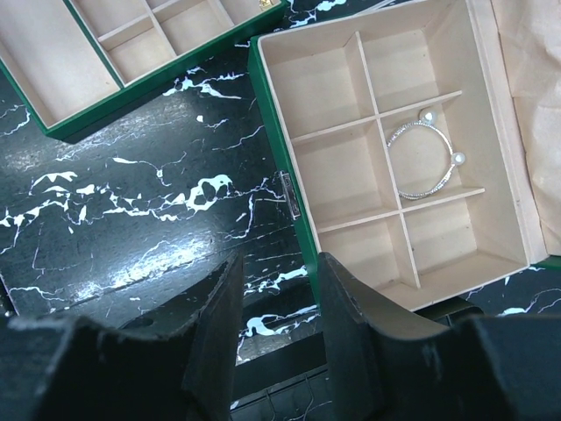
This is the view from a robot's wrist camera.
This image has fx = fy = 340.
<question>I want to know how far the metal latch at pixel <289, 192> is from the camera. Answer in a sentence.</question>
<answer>Along the camera's viewing axis, the metal latch at pixel <289, 192> is 248 mm out.</answer>
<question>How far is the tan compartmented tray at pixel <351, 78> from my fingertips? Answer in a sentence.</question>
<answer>The Euclidean distance from the gripper fingertips to the tan compartmented tray at pixel <351, 78> is 216 mm.</answer>
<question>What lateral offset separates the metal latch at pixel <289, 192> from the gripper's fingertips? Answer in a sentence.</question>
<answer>For the fingers to line up with the metal latch at pixel <289, 192>, the hand should shift 6 mm to the right.</answer>
